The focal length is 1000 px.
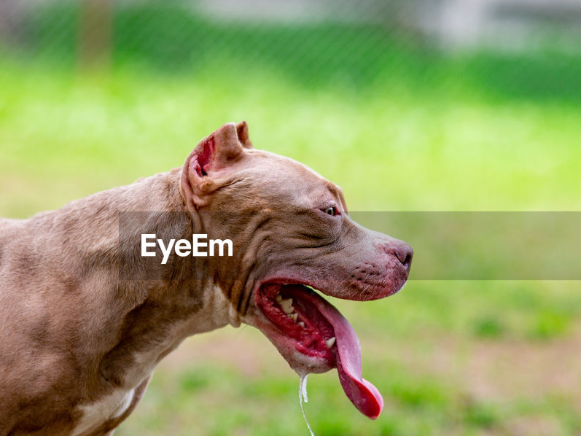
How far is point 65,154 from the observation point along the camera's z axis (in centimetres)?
868

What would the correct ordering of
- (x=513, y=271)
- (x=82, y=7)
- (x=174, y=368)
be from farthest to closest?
(x=82, y=7)
(x=513, y=271)
(x=174, y=368)

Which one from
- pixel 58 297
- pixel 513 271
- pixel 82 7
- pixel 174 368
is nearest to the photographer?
pixel 58 297

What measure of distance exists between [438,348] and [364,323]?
51cm

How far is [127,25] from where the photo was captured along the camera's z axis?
11887 mm

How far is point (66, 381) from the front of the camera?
2657 millimetres

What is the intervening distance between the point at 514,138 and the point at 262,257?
908cm

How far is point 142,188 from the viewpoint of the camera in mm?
2862

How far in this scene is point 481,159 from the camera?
10464mm

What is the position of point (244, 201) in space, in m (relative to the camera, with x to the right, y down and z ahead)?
(-0.13, -0.04, 2.73)

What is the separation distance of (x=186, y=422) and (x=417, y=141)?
6.15 metres

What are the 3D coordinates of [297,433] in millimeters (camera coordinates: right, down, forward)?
(35, 1129, 5209)

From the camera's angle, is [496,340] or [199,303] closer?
[199,303]

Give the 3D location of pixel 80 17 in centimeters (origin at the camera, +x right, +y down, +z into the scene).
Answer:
(-236, -225, 1122)

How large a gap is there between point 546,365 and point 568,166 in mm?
4743

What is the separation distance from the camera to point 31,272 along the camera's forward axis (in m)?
2.76

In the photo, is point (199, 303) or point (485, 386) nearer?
point (199, 303)

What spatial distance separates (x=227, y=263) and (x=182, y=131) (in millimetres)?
6672

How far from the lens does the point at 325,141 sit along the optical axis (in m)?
10.0

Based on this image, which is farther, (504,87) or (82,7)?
(504,87)

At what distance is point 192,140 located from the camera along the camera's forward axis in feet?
29.7

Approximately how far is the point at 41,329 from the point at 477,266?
5468mm

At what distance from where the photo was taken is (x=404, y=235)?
26.6 feet
